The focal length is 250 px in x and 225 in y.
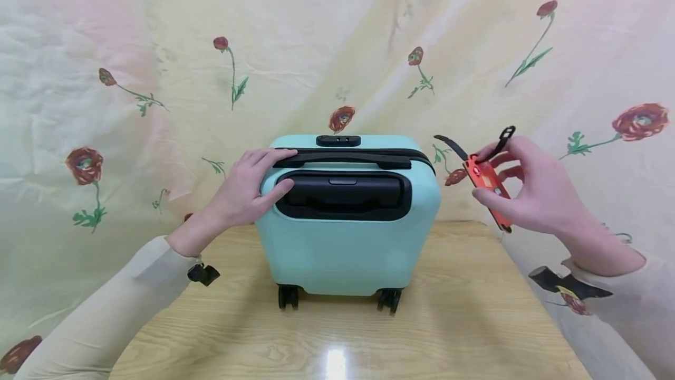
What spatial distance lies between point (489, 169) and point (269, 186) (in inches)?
12.37

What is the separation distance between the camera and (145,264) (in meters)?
0.302

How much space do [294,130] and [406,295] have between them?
1.741 ft

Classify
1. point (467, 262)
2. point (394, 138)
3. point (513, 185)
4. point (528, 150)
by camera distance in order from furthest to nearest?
point (467, 262) > point (394, 138) > point (513, 185) > point (528, 150)

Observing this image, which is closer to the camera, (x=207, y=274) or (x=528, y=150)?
(x=528, y=150)

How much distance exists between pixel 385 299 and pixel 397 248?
214mm

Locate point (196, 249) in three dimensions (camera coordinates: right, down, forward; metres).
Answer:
(-0.179, 0.090, 0.338)

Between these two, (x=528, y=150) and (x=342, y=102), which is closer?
(x=528, y=150)

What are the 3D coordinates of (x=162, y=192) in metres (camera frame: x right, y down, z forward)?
(-0.437, 0.007, 0.654)

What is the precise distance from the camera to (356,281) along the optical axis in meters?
0.521

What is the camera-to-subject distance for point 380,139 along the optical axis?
18.56 inches

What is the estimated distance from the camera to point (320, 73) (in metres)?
0.494

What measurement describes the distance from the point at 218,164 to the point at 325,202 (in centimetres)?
42.7

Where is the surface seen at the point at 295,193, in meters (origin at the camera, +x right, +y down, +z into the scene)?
(-0.051, 0.005, 0.375)

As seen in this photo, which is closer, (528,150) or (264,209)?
(528,150)

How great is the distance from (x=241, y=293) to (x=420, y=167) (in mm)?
551

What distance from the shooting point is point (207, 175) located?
0.690 metres

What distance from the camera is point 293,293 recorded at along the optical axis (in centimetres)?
58.8

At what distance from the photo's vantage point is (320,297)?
608mm

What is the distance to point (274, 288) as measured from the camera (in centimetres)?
65.0

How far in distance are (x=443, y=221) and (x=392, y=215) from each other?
57.7 cm

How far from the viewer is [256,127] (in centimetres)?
58.7

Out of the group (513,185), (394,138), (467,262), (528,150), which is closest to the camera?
(528,150)
